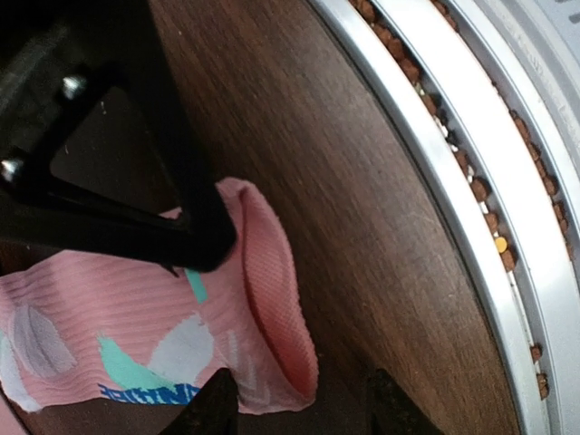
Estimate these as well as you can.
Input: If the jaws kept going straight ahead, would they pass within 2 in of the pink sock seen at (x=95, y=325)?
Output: No
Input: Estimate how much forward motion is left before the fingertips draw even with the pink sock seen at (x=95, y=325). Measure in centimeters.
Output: Approximately 2.5 cm.
